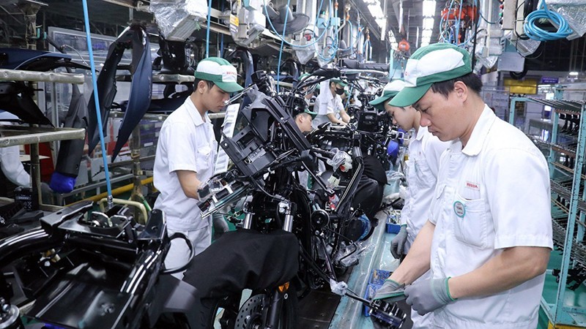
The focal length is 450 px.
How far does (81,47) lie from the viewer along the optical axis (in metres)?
5.55

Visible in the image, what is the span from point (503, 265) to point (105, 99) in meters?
3.00

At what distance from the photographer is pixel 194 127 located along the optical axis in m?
2.91

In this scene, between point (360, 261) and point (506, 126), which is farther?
point (360, 261)

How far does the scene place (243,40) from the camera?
516 centimetres

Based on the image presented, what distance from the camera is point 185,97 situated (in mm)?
4422

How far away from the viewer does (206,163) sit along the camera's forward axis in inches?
120

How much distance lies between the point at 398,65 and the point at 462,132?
1384 centimetres

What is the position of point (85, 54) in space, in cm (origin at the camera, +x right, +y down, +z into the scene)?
(-254, -135, 553)

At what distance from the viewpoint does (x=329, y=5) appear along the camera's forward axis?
8.97 m

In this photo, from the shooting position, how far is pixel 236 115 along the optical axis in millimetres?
2275

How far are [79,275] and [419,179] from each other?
243cm

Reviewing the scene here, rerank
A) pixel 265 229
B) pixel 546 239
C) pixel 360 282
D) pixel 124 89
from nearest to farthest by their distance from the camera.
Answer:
pixel 546 239 → pixel 265 229 → pixel 360 282 → pixel 124 89

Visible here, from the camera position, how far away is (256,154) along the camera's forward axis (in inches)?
88.3

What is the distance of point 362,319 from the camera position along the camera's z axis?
11.3 ft

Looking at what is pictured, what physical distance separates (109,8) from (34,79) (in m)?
2.07

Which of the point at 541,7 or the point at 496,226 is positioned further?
the point at 541,7

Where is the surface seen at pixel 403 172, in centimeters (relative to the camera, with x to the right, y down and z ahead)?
(192, 15, 782)

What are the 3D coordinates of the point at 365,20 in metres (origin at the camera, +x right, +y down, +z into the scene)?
(2.27, -4.49, 14.10)

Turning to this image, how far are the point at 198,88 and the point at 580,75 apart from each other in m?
10.4

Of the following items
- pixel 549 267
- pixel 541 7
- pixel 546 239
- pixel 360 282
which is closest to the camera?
pixel 546 239

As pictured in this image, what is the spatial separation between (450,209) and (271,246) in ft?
2.84

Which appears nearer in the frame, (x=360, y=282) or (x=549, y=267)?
(x=360, y=282)
